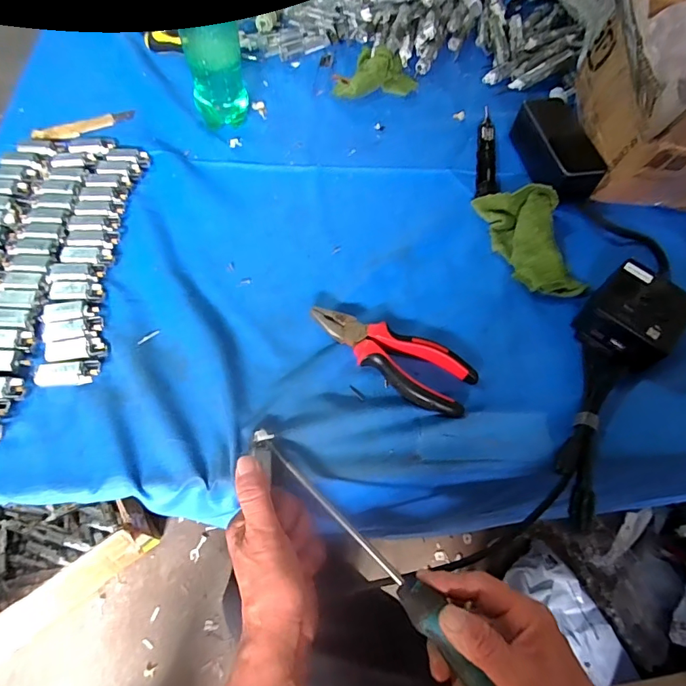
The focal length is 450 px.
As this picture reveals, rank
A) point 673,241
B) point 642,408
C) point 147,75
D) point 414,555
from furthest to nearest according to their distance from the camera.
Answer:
point 414,555, point 147,75, point 673,241, point 642,408

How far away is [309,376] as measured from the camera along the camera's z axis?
1.328 feet

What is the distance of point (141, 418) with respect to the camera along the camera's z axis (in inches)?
14.59

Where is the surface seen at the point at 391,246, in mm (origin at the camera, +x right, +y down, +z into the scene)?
(51, -102, 479)

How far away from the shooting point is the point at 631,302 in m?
0.40

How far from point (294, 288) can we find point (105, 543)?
0.58 metres

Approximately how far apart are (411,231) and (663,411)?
292mm

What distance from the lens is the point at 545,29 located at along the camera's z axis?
65.8 centimetres

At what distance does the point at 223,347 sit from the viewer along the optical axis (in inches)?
15.75

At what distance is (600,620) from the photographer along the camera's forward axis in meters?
0.84

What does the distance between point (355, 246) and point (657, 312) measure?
0.28m

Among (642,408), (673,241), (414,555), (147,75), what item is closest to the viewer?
(642,408)

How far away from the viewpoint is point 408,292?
0.45 m

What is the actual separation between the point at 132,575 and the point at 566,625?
0.83 m

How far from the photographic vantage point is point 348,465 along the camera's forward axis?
0.37 meters

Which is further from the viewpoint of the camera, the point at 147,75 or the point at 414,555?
the point at 414,555

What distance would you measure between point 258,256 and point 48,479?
0.873ft

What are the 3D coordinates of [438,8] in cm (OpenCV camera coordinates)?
(14.0, -49.3, 66.6)

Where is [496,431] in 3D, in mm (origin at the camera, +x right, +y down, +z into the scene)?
(132, 76, 389)

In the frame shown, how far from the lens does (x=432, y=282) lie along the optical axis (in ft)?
1.49

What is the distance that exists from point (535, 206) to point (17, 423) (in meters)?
0.52

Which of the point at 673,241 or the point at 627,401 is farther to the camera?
the point at 673,241

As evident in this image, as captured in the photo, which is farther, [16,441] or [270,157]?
[270,157]
